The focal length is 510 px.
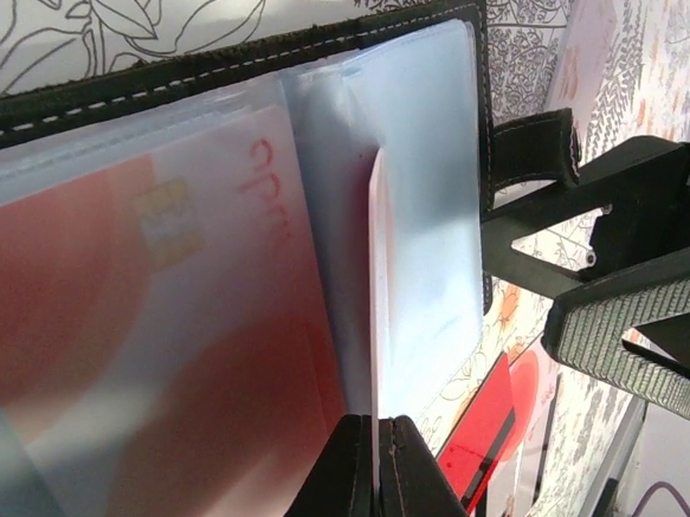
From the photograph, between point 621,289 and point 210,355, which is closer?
point 210,355

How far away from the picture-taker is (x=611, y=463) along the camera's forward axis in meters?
0.561

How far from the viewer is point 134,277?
0.072 meters

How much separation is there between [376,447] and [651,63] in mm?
362

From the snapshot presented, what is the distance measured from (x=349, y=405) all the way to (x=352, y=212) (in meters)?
0.045

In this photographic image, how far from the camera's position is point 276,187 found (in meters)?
0.089

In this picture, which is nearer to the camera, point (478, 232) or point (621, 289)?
point (621, 289)

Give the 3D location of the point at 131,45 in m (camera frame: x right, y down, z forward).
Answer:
(-0.030, -0.030, 0.073)

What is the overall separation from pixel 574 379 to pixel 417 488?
0.312 meters

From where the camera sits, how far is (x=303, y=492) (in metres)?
0.063

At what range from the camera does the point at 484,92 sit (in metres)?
0.146

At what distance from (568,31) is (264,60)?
0.161 metres

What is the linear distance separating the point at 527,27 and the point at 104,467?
17.6cm

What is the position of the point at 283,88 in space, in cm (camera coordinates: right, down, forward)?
(-1.0, -2.9, 8.8)

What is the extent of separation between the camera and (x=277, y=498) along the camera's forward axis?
0.105 metres

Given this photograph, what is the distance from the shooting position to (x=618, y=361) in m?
0.114

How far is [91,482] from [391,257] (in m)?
0.068

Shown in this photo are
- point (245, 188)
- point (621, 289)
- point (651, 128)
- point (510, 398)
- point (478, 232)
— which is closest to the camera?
point (245, 188)

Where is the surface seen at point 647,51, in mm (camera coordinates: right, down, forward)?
(194, -133, 317)

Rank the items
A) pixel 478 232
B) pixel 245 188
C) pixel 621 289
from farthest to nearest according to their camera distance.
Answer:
1. pixel 478 232
2. pixel 621 289
3. pixel 245 188

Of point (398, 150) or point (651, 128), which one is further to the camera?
point (651, 128)

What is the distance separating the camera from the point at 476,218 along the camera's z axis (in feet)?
0.476

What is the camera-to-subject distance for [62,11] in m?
0.066
